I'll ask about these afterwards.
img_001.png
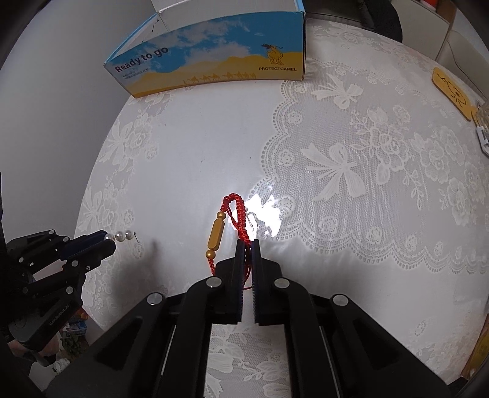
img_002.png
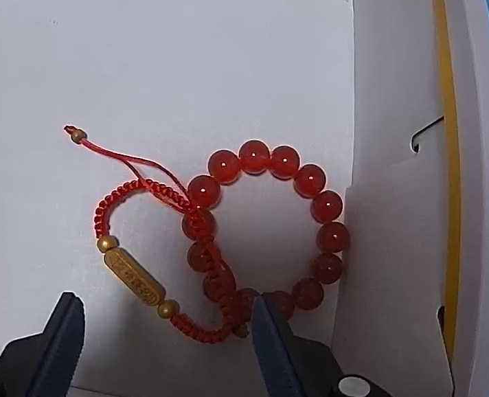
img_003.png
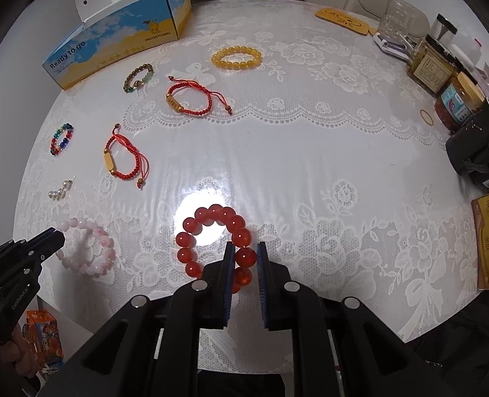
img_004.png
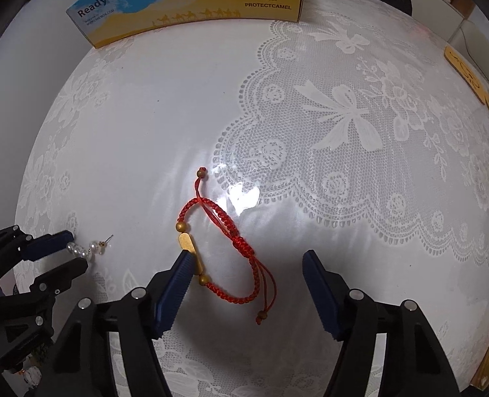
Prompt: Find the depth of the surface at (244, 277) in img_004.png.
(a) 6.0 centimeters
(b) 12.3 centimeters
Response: (b)

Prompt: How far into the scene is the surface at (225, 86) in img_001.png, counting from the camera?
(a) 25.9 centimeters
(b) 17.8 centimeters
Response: (a)

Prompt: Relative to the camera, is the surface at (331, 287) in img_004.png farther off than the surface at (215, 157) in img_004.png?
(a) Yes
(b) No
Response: (b)

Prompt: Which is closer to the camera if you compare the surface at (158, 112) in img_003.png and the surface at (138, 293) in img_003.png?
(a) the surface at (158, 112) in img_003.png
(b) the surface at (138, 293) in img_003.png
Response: (b)

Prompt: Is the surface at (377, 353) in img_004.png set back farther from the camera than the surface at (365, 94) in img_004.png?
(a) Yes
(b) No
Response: (b)

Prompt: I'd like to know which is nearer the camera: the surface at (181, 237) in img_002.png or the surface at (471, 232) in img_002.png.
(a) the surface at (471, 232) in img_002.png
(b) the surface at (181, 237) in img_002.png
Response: (a)

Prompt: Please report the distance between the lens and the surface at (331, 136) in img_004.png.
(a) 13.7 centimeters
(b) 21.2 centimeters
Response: (a)

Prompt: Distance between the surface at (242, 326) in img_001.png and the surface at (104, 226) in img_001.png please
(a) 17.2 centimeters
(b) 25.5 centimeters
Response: (b)

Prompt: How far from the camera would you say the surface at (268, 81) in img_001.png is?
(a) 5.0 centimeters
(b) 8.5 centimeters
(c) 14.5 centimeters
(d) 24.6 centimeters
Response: (d)

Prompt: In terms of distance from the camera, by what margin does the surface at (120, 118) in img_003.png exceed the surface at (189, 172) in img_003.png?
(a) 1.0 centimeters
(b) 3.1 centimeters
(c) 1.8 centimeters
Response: (b)

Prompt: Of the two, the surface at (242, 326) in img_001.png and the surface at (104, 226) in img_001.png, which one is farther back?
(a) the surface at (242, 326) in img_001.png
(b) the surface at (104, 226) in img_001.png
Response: (b)

